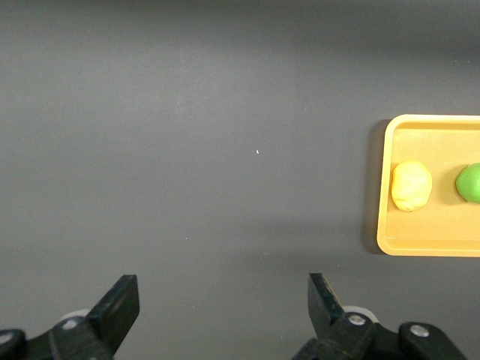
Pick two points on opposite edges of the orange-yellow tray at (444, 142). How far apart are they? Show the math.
Physical size ≈ 26.3 cm
Edge pixels: (428, 115), (428, 255)
Apparent size = 255 - 115 = 140 px
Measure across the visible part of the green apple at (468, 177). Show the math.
Physical size ≈ 6.4 cm
Edge pixels: (468, 166), (468, 200)
Apparent size = 200 - 166 = 34 px
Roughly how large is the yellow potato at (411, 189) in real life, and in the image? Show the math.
Physical size ≈ 9.1 cm
Edge pixels: (411, 160), (411, 211)
Apparent size = 211 - 160 = 51 px
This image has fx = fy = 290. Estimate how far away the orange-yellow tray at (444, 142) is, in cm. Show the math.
Distance = focal length × physical size / apparent size = 290 × 26.3 / 140 = 54.5 cm
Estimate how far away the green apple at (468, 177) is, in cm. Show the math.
Distance = focal length × physical size / apparent size = 290 × 6.4 / 34 = 54.6 cm
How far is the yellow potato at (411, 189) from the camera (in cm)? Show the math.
Distance = focal length × physical size / apparent size = 290 × 9.1 / 51 = 51.7 cm
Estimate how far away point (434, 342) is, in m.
0.091
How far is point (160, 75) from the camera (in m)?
0.541
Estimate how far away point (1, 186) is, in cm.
57.1
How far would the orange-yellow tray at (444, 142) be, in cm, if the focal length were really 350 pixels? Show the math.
Distance = focal length × physical size / apparent size = 350 × 26.3 / 140 = 65.8 cm
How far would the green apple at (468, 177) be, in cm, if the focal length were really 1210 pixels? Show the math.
Distance = focal length × physical size / apparent size = 1210 × 6.4 / 34 = 227.8 cm
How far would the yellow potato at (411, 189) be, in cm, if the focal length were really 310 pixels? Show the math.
Distance = focal length × physical size / apparent size = 310 × 9.1 / 51 = 55.3 cm
